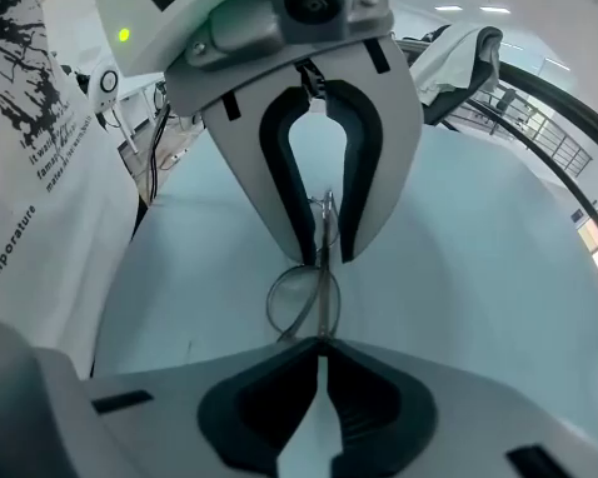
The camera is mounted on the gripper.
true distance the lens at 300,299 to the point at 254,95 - 13.8 cm
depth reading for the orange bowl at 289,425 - No orange bowl visible
